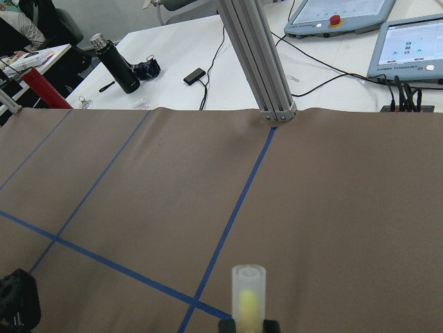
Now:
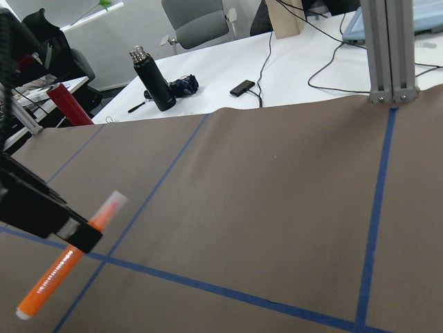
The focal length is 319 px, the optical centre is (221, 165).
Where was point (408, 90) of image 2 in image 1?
[285, 113]
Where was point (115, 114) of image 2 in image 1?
[87, 92]
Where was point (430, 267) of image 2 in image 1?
[247, 262]
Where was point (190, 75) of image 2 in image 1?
[152, 59]
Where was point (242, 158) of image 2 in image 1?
[163, 159]
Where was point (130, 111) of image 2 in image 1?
[101, 90]
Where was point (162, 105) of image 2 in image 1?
[126, 88]
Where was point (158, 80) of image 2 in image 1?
[120, 65]
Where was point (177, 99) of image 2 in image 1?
[141, 82]
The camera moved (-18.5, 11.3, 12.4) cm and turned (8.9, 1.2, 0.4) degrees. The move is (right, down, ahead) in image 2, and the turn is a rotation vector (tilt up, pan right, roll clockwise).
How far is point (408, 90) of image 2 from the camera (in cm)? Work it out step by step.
In image 1: (285, 113)
Lens distortion: small
Without the rotation = (285, 113) rotated by (-8.9, -1.2, -0.4) degrees = (277, 163)
Parallax in x = 277 − 408 = -131 px
Pixels from centre = 277 − 221 = 56 px
Depth = (focal length × move right − pixels from centre × move ahead) / parallax = (319 × (-18.5) − 56 × 12.4) / (-131) = (-5901.5 − 694.4) / (-131) = -6595.9 / (-131) = 50.4 cm
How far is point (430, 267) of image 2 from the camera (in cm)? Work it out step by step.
In image 1: (247, 262)
Lens distortion: small
Without the rotation = (247, 262) rotated by (-8.9, -1.2, -0.4) degrees = (243, 319)
Parallax in x = 243 − 430 = -187 px
Pixels from centre = 243 − 221 = 22 px
Depth = (focal length × move right − pixels from centre × move ahead) / parallax = (319 × (-18.5) − 22 × 12.4) / (-187) = (-5901.5 − 272.8) / (-187) = -6174.3 / (-187) = 33.0 cm
